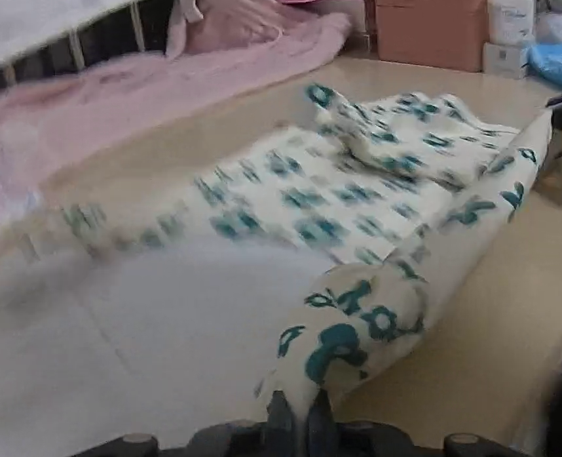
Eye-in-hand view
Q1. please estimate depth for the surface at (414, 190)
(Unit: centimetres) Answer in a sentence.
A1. The camera's distance to the surface at (414, 190) comes out to 36.3 cm.

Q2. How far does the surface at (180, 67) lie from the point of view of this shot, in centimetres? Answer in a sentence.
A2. Looking through the camera, the surface at (180, 67) is about 81.3 cm away.

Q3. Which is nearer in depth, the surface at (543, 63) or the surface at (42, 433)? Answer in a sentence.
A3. Of the surface at (42, 433) and the surface at (543, 63), the one nearer the lens is the surface at (42, 433).

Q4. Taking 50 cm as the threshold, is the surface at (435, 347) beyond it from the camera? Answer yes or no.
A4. no

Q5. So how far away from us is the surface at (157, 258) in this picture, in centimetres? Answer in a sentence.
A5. The surface at (157, 258) appears at a camera distance of 32.9 cm.

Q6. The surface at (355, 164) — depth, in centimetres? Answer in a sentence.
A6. Looking through the camera, the surface at (355, 164) is about 41.4 cm away.

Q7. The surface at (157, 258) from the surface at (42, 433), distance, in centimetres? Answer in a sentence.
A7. The segment joining the surface at (157, 258) and the surface at (42, 433) has a length of 15.1 cm.

